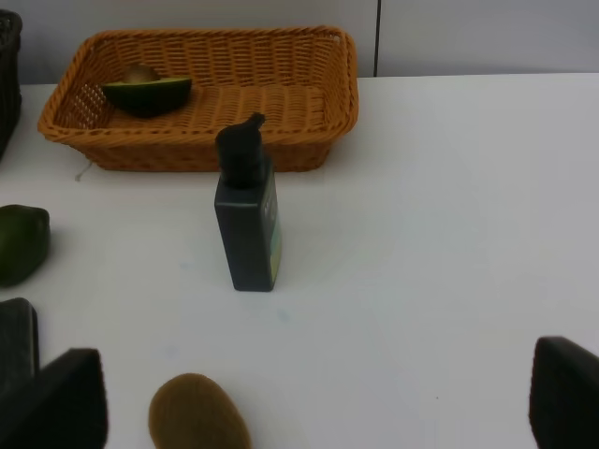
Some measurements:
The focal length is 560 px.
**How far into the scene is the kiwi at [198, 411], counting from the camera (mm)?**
around 358mm

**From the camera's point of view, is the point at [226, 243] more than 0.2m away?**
yes

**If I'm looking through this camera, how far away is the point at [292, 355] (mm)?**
around 422mm

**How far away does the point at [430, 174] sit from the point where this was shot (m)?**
around 0.554m

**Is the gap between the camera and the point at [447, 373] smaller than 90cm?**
yes

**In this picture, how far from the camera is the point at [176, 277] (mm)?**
around 481mm

